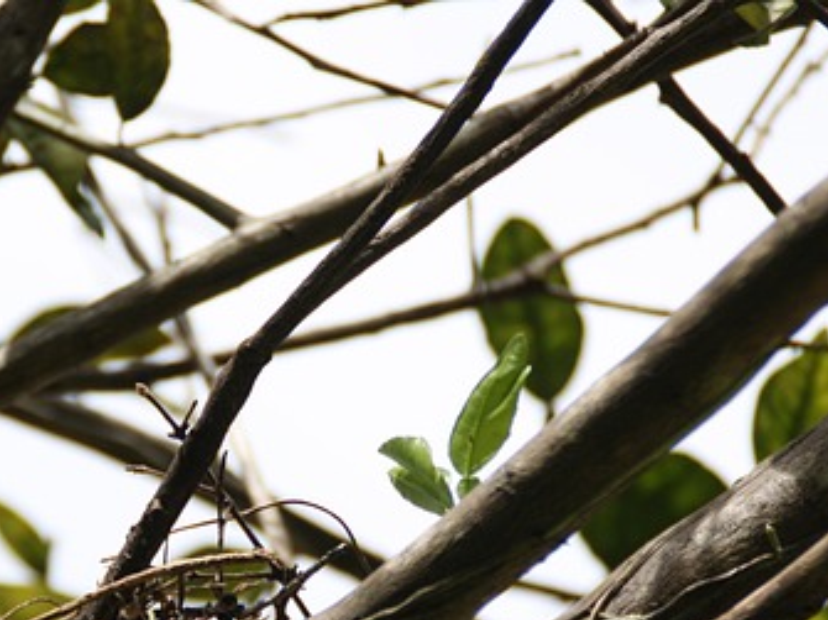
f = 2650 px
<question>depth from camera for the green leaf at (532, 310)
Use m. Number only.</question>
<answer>1.28</answer>
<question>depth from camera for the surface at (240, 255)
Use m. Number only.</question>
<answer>1.18</answer>
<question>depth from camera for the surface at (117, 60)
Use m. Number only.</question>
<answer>1.24</answer>
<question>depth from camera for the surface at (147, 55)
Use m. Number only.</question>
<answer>1.24</answer>
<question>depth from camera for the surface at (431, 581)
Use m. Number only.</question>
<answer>0.81</answer>
